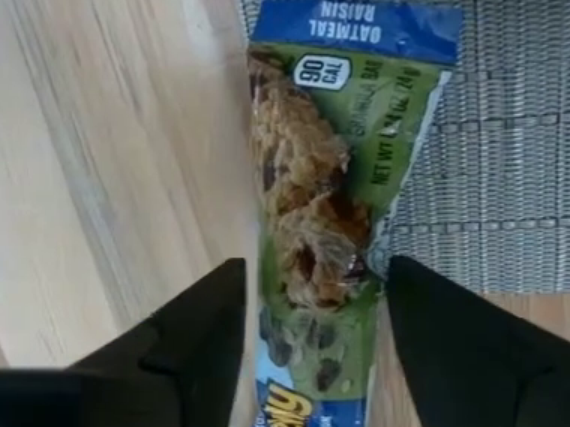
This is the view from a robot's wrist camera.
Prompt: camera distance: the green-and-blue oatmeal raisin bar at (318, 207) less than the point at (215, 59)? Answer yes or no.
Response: Yes.

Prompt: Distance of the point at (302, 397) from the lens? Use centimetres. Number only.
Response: 10.1

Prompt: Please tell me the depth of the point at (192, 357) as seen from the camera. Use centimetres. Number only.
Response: 6.4

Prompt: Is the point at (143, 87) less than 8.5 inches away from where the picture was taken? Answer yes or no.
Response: Yes.

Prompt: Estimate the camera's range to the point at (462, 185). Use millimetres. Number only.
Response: 115

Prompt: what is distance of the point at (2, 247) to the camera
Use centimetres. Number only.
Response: 14.1

